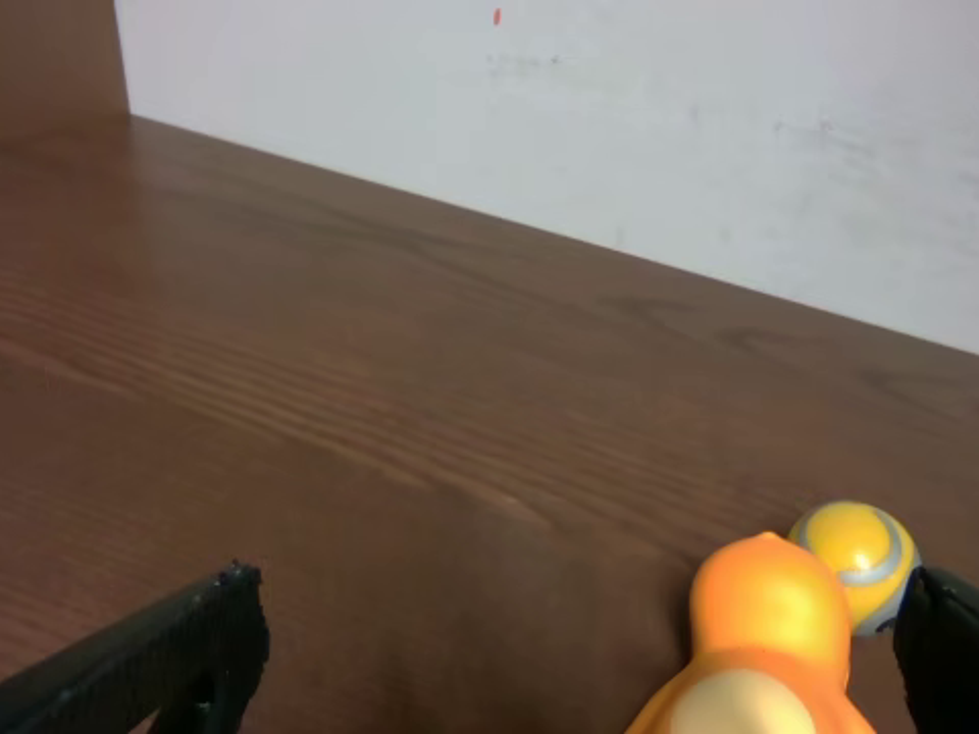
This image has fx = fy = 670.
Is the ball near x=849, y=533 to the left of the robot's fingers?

no

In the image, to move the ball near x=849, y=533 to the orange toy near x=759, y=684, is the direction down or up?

down

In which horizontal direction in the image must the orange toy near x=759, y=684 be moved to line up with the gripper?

left

